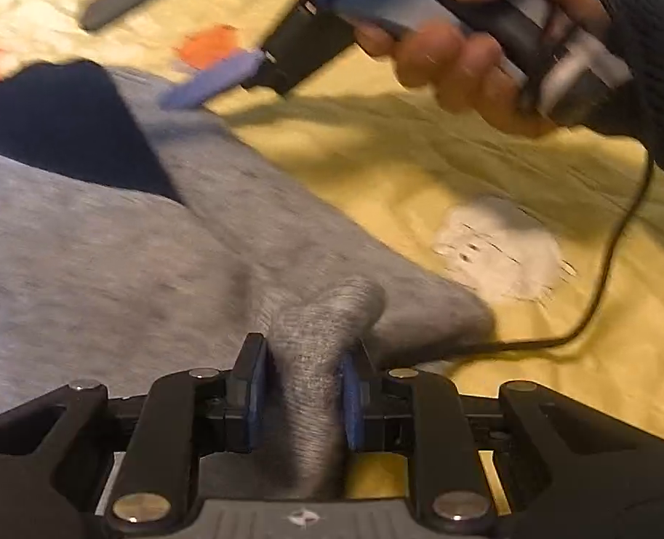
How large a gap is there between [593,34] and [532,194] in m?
0.098

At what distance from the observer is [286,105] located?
298mm

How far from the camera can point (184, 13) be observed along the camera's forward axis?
38.2cm

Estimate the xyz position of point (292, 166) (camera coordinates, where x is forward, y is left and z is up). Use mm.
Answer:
(258, 19, 49)

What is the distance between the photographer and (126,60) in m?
0.312

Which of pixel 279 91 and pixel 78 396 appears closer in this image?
pixel 78 396

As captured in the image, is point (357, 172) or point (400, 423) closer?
point (400, 423)

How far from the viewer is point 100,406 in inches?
3.45

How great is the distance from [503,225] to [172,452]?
0.208m

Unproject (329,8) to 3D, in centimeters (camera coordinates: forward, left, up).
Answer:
(20.8, 0.0, 10.8)

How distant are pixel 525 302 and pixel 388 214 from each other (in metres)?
0.073

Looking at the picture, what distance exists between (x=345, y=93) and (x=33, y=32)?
251 mm

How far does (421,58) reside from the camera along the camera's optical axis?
0.195 meters

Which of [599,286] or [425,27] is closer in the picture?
[425,27]

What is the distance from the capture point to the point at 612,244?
0.818 ft

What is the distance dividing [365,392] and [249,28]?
324 mm

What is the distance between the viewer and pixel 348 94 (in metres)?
0.315

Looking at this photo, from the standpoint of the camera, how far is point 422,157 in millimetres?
278

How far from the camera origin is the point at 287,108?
296 millimetres

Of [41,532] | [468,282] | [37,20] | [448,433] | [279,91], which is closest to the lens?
[41,532]

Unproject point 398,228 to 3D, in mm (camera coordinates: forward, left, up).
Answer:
(236, -29, 18)

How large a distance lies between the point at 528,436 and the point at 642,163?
12.17 inches

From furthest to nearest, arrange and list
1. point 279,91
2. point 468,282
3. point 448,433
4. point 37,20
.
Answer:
point 37,20, point 279,91, point 468,282, point 448,433
